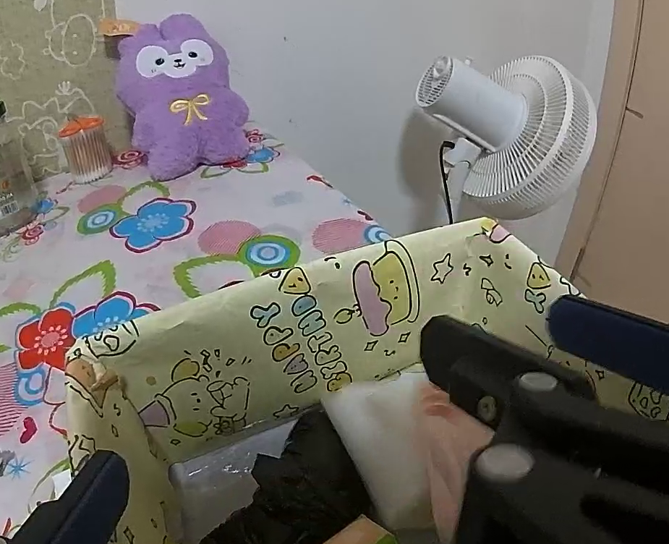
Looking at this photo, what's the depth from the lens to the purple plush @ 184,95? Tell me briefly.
I'd estimate 17.5 inches.
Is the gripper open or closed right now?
The gripper is open.
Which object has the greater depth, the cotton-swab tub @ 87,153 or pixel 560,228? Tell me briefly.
Probably pixel 560,228.
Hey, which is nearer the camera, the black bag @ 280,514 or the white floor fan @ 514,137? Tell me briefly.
Should be the black bag.
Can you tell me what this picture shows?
A robot gripper is over a yellow cartoon-print box holding assorted items, beside a floral-covered surface with a purple plush toy on it and a white fan near the wall.
